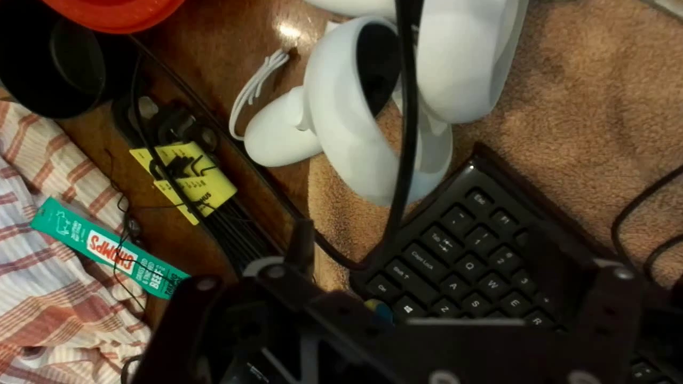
**Okay, how far behind the white gadget seen at (x=341, y=122) does the gadget come packet seen at (x=69, y=234) sit? No need to be exact.**
around 16 cm

**Okay, how far behind the spot at pixel (x=613, y=90) does the spot at pixel (x=213, y=244) sit? No need to be exact.**
around 11 cm

**Okay, how far behind the spot at pixel (x=471, y=215) does the spot at pixel (x=197, y=184) sit? No need to be exact.**
around 5 cm

**Okay, how far behind the coiled lead seen at (x=617, y=226) does the yellow holder seen at (x=215, y=189) sit? No need to be exact.**
around 5 cm

